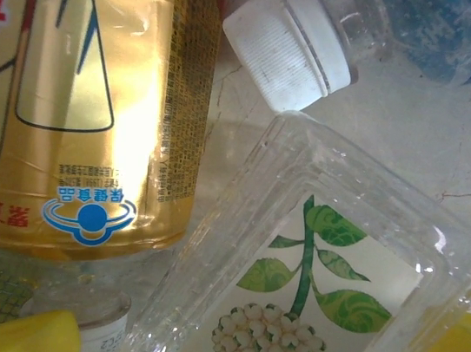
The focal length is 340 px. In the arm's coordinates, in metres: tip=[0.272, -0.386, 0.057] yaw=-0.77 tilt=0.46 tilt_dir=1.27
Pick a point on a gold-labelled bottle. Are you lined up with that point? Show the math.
Gold-labelled bottle: at (86, 119)
Where the gripper would land: (249, 327)
Gap right in the picture ≈ -0.030 m
Gap up in the picture ≈ 0.053 m
Picture right, in the arm's axes = (cos(yaw), sin(yaw)) = (cos(-0.77), sin(-0.77)) = (0.718, -0.696)
Picture up, in the arm's axes = (-sin(yaw), cos(yaw)) = (0.696, 0.718)
Move = gap right * picture right + gap up * picture up = -0.030 * (0.718, -0.696) + 0.053 * (0.696, 0.718) = (0.015, 0.059) m
Target = tip + move = (0.272, -0.386) + (0.015, 0.059) = (0.287, -0.327) m
Distance to move = sqrt(0.015^2 + 0.059^2) = 0.061 m
Lined up (within 0.02 m)? 0.061 >= 0.02, so no
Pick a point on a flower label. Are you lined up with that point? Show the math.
Flower label: at (304, 302)
Where the gripper would land: (249, 327)
Gap right in the picture ≈ 0.017 m
Gap up in the picture ≈ 0.016 m
Picture right, in the arm's axes = (cos(yaw), sin(yaw)) = (cos(-0.77), sin(-0.77)) = (0.718, -0.696)
Picture up, in the arm's axes = (-sin(yaw), cos(yaw)) = (0.696, 0.718)
Move = gap right * picture right + gap up * picture up = 0.017 * (0.718, -0.696) + 0.016 * (0.696, 0.718) = (0.023, 0.000) m
Target = tip + move = (0.272, -0.386) + (0.023, 0.000) = (0.295, -0.386) m
Distance to move = sqrt(0.023^2 + 0.000^2) = 0.023 m
Lined up (within 0.02 m)? 0.023 >= 0.02, so no
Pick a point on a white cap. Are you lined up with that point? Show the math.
White cap: at (289, 47)
Where the gripper would land: (249, 327)
Gap right in the picture ≈ 0.012 m
Gap up in the picture ≈ 0.069 m
Picture right, in the arm's axes = (cos(yaw), sin(yaw)) = (cos(-0.77), sin(-0.77)) = (0.718, -0.696)
Picture up, in the arm's axes = (-sin(yaw), cos(yaw)) = (0.696, 0.718)
Move = gap right * picture right + gap up * picture up = 0.012 * (0.718, -0.696) + 0.069 * (0.696, 0.718) = (0.057, 0.041) m
Target = tip + move = (0.272, -0.386) + (0.057, 0.041) = (0.329, -0.345) m
Distance to move = sqrt(0.057^2 + 0.041^2) = 0.070 m
Lined up (within 0.02 m)? 0.070 >= 0.02, so no
